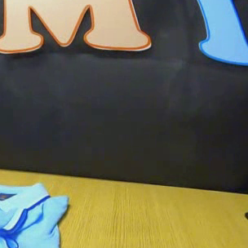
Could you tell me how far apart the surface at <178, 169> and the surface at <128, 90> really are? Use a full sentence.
The actual distance between the surface at <178, 169> and the surface at <128, 90> is close to 24.7 centimeters.
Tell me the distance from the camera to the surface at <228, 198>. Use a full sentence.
The surface at <228, 198> sits 61.4 centimeters from the camera.
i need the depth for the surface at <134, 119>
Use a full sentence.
The z-distance from the camera to the surface at <134, 119> is 62.9 centimeters.
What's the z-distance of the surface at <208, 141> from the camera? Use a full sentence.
In camera coordinates, the surface at <208, 141> has a depth of 65.5 centimeters.
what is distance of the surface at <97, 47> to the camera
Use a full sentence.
The depth of the surface at <97, 47> is 60.6 centimeters.
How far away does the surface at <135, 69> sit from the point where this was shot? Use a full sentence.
Relative to the camera, the surface at <135, 69> sits at a depth of 62.1 centimeters.
